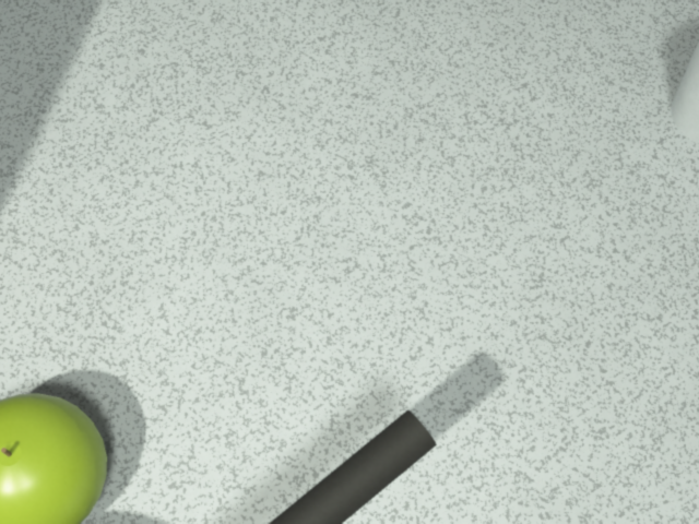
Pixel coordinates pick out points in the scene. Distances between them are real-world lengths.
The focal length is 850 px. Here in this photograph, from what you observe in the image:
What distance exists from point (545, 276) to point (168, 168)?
273mm

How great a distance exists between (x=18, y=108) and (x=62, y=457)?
287 mm

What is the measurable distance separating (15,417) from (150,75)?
11.42 inches

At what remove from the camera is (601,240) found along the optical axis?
59.9 cm

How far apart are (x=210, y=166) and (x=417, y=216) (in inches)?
5.95

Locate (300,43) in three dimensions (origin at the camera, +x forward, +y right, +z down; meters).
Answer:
(0.652, -0.037, -0.169)

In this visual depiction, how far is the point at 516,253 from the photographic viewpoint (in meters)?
0.59

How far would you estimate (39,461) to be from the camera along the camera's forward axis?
1.418 feet

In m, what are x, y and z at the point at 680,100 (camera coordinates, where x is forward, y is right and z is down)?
(0.629, 0.243, -0.118)

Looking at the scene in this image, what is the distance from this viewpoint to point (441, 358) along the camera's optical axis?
55.3cm

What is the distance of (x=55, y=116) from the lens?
60.7 centimetres

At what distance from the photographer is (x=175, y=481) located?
0.51 m

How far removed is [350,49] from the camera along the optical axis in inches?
25.72

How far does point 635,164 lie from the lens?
2.062 ft

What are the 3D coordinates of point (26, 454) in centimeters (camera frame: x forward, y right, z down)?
(43.2, -16.6, 9.9)

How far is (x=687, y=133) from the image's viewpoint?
63.9 centimetres
